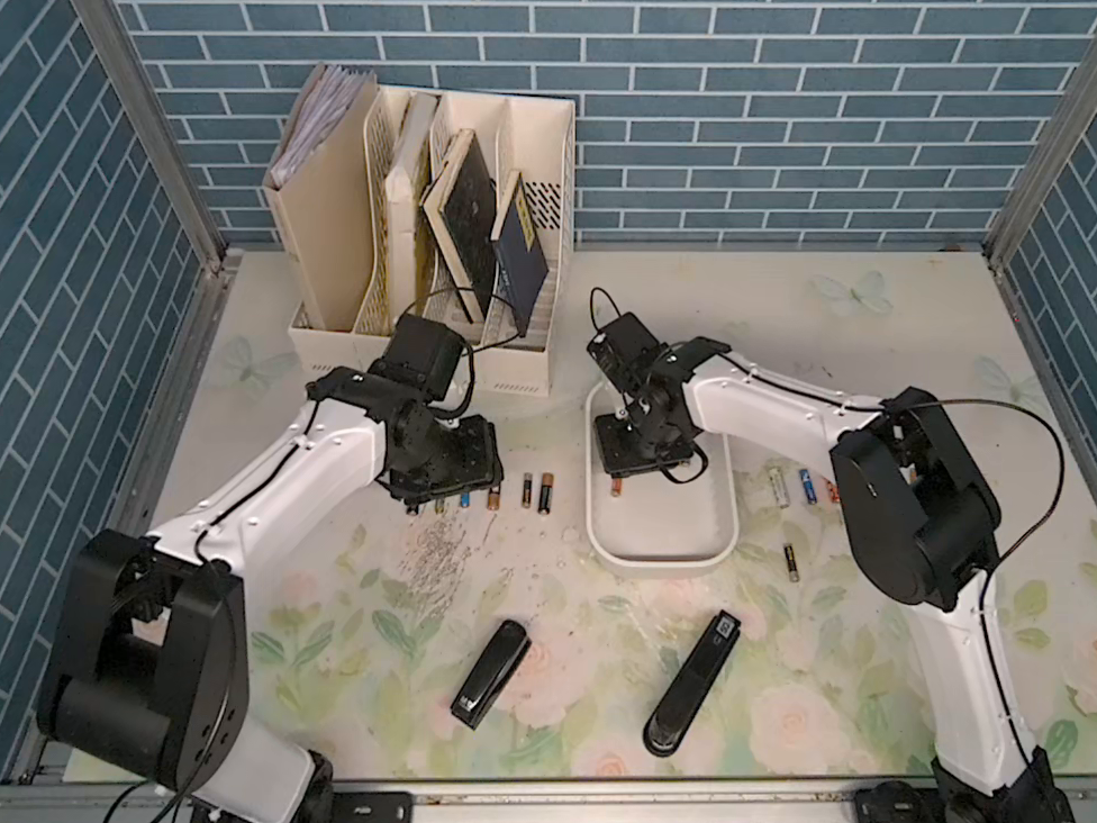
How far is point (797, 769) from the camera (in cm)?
79.2
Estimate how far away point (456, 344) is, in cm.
74.5
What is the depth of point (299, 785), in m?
0.637
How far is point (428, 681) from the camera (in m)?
0.840
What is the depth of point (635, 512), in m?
0.961
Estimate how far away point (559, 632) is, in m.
0.874
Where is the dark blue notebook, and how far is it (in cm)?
(524, 272), 111.8 cm
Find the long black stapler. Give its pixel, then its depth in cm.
(677, 704), 78.8 cm
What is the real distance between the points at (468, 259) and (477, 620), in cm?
43.4
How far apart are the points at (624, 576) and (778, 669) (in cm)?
18.3
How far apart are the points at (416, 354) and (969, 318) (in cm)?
83.3
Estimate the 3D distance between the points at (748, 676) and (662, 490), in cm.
22.3
